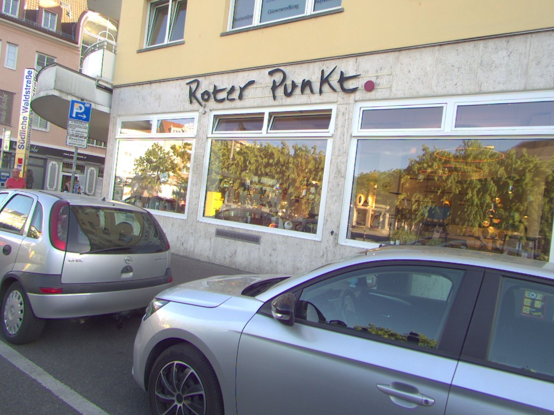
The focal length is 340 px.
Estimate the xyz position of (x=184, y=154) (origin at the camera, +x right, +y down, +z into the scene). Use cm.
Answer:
(-431, -239, 1592)

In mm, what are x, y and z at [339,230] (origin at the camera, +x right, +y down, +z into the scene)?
(1177, 423, 6379)

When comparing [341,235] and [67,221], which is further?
[341,235]

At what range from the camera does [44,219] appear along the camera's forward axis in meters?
3.25

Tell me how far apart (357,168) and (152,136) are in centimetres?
566

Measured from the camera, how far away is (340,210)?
644cm

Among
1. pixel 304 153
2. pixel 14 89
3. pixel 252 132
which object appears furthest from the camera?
pixel 14 89

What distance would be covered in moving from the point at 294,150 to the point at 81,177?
18.7 m

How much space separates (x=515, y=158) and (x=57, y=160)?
26.8 meters

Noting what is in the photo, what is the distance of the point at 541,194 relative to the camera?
7593 millimetres

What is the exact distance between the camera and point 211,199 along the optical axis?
8.53m

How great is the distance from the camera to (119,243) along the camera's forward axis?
11.9 feet

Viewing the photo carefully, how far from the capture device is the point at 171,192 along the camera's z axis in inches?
358

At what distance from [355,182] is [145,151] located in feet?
24.2

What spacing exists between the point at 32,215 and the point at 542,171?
9874 millimetres

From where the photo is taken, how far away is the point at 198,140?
8376mm

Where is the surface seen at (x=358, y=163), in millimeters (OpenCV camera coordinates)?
(1594, -830, 6719)

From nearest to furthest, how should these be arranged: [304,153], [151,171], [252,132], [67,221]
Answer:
[67,221]
[252,132]
[151,171]
[304,153]

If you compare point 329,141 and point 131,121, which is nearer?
point 329,141

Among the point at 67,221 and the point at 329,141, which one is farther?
the point at 329,141

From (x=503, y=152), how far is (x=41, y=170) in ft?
89.7

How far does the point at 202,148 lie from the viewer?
8.31 metres

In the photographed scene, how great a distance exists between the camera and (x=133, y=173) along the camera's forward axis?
10.8 metres
